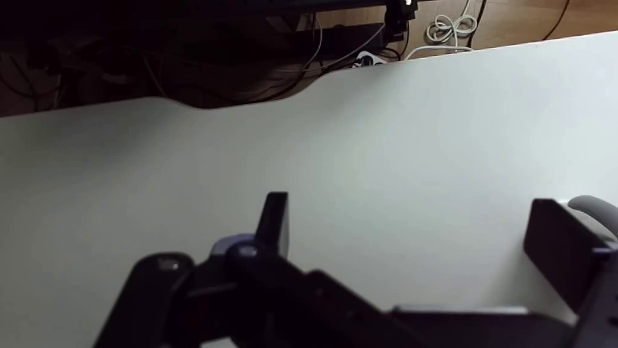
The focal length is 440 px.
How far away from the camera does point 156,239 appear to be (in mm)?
671

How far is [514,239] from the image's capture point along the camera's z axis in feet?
2.048

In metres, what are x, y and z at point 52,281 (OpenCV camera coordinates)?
(-0.389, 0.162, 0.696)

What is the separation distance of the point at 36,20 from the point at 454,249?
0.630 metres

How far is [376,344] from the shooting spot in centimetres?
7.6

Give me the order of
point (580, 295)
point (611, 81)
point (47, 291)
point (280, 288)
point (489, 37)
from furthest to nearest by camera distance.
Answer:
point (489, 37)
point (47, 291)
point (611, 81)
point (580, 295)
point (280, 288)

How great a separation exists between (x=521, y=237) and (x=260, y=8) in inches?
18.57

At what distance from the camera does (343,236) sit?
645 mm

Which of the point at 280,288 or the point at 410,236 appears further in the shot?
the point at 410,236

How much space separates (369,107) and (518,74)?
20.7 cm

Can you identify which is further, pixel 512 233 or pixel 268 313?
pixel 512 233

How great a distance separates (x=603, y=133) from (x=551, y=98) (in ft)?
0.284

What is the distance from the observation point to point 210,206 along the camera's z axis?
657 mm

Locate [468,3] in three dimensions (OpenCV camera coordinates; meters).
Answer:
(0.543, -0.581, 1.479)

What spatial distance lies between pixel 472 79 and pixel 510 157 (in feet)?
0.401

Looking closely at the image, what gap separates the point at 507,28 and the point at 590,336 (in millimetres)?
1661

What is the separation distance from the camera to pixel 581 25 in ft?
4.918

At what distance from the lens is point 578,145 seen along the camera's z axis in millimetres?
599

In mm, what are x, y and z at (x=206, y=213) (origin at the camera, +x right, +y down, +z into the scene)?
(-149, 58, 658)

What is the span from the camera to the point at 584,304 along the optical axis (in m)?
0.090

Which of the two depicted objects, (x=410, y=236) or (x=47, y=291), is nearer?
(x=410, y=236)

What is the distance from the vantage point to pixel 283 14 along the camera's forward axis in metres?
0.543

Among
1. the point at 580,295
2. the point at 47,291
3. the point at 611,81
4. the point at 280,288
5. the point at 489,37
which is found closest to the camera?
the point at 280,288
